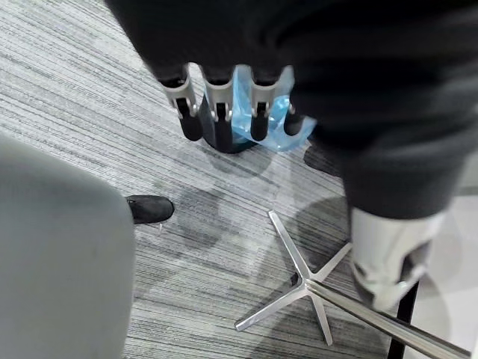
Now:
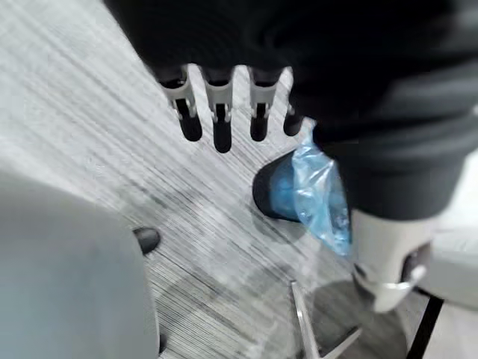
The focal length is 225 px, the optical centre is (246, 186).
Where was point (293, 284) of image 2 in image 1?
[270, 214]
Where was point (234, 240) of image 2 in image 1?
[194, 185]
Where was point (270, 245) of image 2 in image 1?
[236, 182]
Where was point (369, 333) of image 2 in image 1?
hidden
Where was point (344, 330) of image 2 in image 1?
[335, 245]
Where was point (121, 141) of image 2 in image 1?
[32, 109]
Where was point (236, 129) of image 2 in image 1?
hidden
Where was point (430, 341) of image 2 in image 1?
hidden
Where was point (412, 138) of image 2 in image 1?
on the gripper
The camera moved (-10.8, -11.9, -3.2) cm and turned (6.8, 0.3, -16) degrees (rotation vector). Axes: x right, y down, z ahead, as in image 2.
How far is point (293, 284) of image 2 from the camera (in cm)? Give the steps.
In image 1: (270, 214)
Lens distortion: small
Corrected for the turn = (270, 214) rotated by (-6.8, -0.3, 16) degrees = (257, 247)
Disparity in y = 247 - 284 = -37 px
Pixels from centre = 247 - 186 = 61 px
Depth = (focal length * move down - pixels from centre * move ahead) / disparity = (225 * (-11.9) - 61 * (-3.2)) / (-37) = (-2677.5 - (-195.2)) / (-37) = -2482.3 / (-37) = 67.1 cm
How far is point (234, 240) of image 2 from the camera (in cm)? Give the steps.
In image 1: (194, 185)
Lens distortion: small
Corrected for the turn = (194, 185) rotated by (-6.8, -0.3, 16) degrees = (191, 197)
Disparity in x = 191 - 234 = -43 px
Pixels from centre = 191 - 246 = -55 px
Depth = (focal length * move right - pixels from centre * move ahead) / disparity = (225 * (-10.8) - (-55) * (-3.2)) / (-43) = (-2430 - 176) / (-43) = -2606 / (-43) = 60.6 cm
